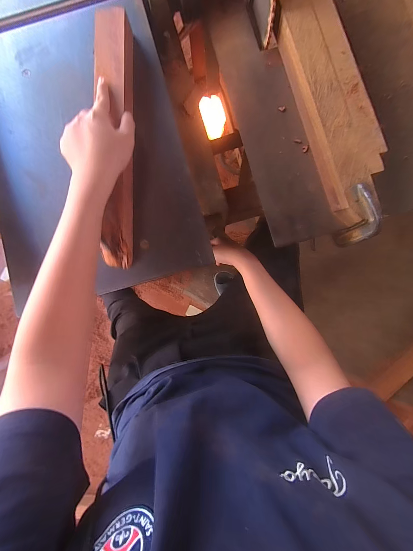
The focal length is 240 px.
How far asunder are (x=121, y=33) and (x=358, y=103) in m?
0.389

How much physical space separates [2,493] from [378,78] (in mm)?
757

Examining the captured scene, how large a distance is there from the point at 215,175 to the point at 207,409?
398mm

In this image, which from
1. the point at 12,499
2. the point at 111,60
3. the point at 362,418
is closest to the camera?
the point at 12,499

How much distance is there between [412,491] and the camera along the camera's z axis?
0.185 metres

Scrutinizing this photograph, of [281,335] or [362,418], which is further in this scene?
[281,335]

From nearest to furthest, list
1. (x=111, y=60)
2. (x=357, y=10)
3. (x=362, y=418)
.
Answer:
1. (x=362, y=418)
2. (x=111, y=60)
3. (x=357, y=10)

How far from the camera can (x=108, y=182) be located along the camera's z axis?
0.305 metres

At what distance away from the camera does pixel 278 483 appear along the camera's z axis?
0.204 m

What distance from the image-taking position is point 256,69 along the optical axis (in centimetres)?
45.3

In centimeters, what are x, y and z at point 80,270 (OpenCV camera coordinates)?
(-14.9, -0.6, 28.1)

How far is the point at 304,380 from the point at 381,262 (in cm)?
101.3

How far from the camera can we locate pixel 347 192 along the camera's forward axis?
374 mm

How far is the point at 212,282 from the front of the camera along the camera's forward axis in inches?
43.10

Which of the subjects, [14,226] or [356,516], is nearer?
[356,516]

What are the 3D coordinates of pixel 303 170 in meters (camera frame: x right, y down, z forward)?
(0.174, -0.187, 0.423)

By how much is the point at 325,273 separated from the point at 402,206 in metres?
0.708

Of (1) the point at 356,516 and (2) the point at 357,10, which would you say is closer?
(1) the point at 356,516

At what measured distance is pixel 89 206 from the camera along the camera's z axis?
288 mm

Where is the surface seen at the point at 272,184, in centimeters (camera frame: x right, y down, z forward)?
(11.9, -16.2, 42.3)

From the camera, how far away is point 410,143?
41.7cm

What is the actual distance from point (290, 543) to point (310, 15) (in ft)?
2.238

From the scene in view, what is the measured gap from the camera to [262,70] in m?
0.451
